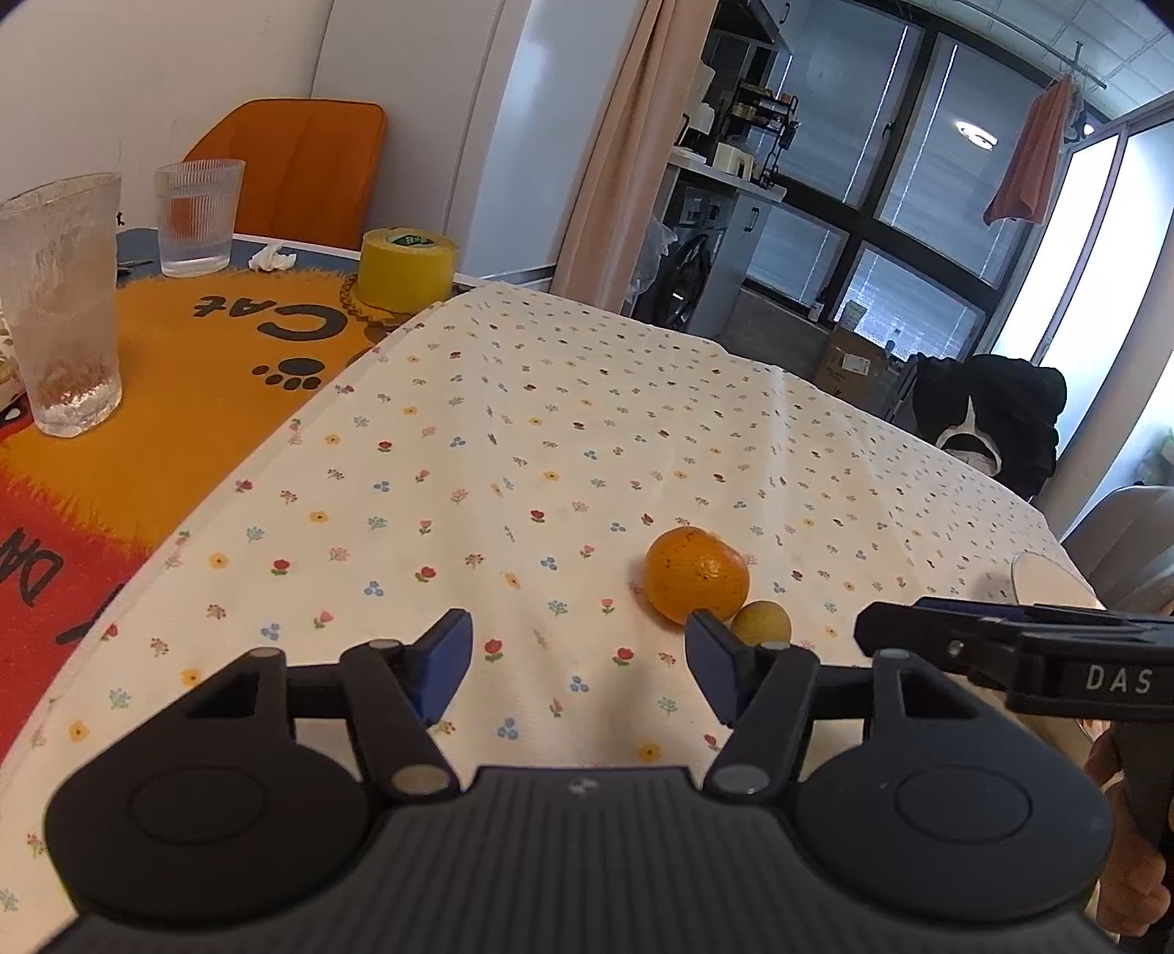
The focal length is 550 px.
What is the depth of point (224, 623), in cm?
15.5
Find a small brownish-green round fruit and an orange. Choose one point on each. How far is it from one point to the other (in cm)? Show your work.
Small brownish-green round fruit: pixel (760, 621), depth: about 20.9 cm
Orange: pixel (690, 571), depth: about 20.5 cm
Difference in the image plane: about 3.8 cm
Depth difference = 20.9 - 20.5 = 0.4 cm
Total distance = sqrt(difference in the image plane^2 + depth difference^2) = sqrt(3.8^2 + 0.4^2) = 3.8 cm
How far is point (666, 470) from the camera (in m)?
0.312
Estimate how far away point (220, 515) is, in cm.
18.6
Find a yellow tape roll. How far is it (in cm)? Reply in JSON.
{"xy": [405, 266], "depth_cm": 37.3}
